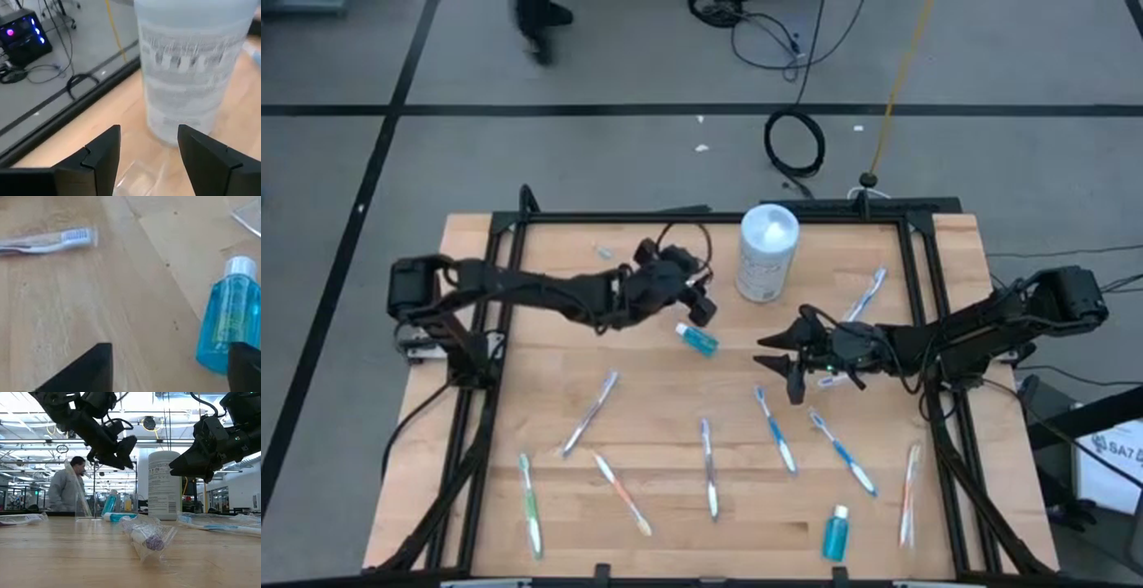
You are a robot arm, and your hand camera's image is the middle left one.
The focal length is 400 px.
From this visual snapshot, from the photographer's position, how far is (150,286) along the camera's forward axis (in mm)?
322

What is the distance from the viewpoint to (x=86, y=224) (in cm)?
42.9

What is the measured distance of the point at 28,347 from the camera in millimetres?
304

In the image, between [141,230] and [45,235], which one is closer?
[141,230]

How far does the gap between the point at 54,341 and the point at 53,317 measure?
0.028 m

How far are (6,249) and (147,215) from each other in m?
0.153

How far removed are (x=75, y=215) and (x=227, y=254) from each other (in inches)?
7.83

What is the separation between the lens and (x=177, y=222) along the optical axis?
384mm

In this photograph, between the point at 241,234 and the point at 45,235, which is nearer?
the point at 241,234

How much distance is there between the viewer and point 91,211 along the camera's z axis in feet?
1.472

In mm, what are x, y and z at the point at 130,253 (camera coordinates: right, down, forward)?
(0, -38, 366)

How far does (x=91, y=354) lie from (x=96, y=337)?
0.657ft

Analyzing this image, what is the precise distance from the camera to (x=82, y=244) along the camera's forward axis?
1.274 feet

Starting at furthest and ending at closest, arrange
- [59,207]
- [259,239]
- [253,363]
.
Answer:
[59,207] → [259,239] → [253,363]

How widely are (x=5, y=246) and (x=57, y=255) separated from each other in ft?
0.214

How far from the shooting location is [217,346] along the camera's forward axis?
0.234m

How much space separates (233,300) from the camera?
0.839 feet

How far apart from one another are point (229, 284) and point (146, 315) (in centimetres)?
6.6

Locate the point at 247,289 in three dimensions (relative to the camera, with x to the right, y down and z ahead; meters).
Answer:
(0.077, -0.003, 0.262)

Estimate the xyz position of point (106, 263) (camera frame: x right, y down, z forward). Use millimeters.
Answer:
(-23, -28, 362)

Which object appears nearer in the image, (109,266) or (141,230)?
(109,266)

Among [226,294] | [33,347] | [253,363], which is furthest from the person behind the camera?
[33,347]

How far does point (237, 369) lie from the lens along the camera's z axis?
9.7 cm
